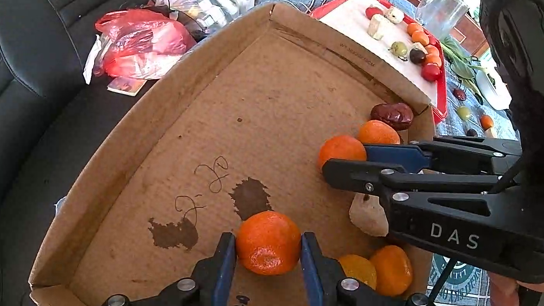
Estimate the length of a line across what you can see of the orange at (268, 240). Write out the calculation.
Physical size ~ 3.2 cm
Opposite edges: (268, 211), (268, 275)
Size in the image = 275 - 211 = 64 px
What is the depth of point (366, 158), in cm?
15.8
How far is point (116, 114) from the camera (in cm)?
50.5
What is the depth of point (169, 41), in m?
0.495
